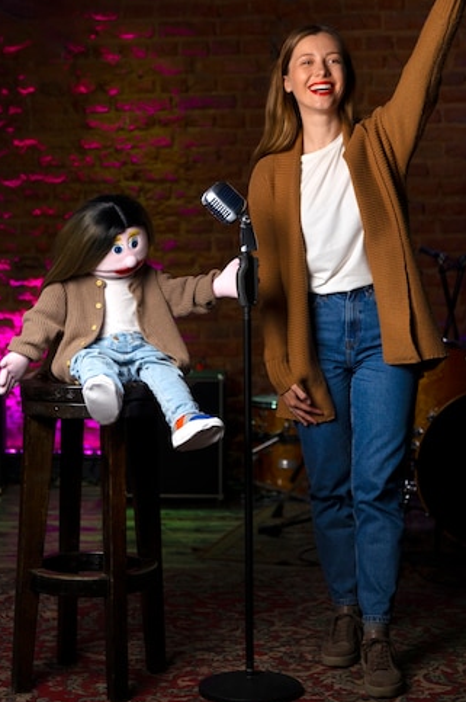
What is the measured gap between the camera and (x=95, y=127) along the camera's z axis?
6.22 metres

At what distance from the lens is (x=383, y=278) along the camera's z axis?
2.85 meters

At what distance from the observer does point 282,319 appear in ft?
9.89

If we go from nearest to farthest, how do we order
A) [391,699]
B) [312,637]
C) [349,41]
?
[391,699]
[312,637]
[349,41]

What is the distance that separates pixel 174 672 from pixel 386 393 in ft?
2.80

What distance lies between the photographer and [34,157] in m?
6.24

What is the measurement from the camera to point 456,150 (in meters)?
6.15

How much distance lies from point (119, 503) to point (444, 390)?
2087 millimetres

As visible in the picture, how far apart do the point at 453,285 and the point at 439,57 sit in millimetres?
3431

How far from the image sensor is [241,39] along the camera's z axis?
20.2 feet

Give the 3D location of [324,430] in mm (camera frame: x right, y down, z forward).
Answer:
(222, 194, 2984)

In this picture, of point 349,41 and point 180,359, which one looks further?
point 349,41

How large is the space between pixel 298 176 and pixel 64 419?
2.65 feet

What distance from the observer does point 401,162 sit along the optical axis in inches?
116

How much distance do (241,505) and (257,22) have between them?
2.39 meters

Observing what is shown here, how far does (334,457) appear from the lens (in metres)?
2.99

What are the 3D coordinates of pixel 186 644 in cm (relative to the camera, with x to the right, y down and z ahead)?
(-12, 77, 324)

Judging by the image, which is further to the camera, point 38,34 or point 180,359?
point 38,34

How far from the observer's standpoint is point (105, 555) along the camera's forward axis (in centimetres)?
279

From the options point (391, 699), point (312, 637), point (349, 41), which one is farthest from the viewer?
point (349, 41)

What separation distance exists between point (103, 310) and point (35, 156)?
347 centimetres

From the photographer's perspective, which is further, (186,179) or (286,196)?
(186,179)

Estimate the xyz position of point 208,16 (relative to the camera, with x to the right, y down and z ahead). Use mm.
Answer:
(-124, -1677, 6148)
